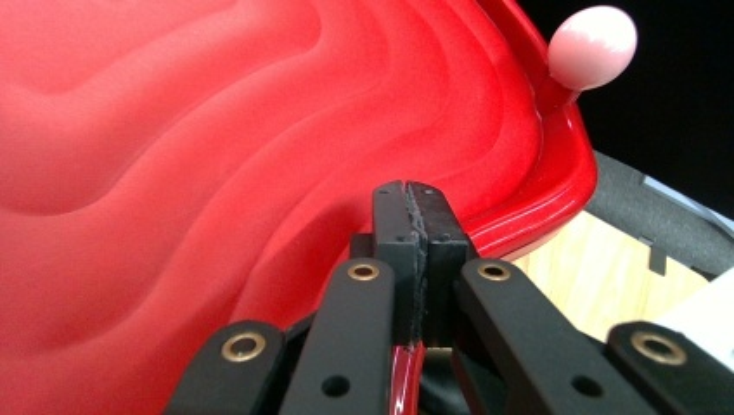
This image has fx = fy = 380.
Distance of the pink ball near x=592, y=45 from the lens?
That's 14cm.
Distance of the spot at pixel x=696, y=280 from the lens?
That's 51cm.
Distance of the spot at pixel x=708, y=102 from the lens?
That's 107cm.
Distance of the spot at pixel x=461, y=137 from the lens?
That's 15cm.
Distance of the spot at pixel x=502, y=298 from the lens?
That's 7cm.
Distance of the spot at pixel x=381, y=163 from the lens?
That's 14cm.
